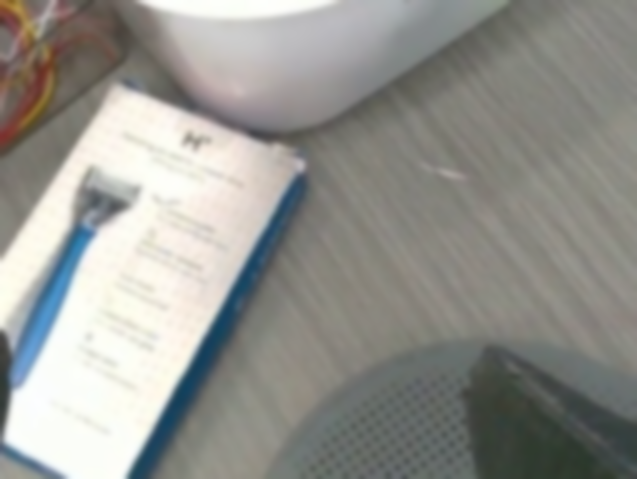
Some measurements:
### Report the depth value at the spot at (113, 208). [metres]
0.425

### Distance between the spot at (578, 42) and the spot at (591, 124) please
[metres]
0.053

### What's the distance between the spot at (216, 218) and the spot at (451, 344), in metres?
0.132

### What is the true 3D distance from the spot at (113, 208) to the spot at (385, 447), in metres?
0.182

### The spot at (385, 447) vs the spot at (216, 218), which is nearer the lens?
spot at (385, 447)

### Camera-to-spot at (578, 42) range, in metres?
0.496

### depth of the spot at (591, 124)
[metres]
0.475

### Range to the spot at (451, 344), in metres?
0.362

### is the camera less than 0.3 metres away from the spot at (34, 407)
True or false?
false

